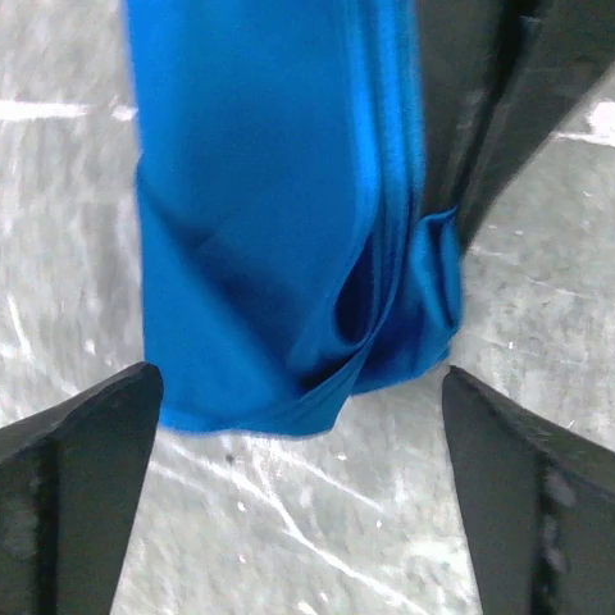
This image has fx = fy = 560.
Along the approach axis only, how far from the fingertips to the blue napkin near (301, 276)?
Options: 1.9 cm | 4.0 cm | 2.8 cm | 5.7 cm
5.7 cm
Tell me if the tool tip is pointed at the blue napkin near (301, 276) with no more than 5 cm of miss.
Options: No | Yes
Yes
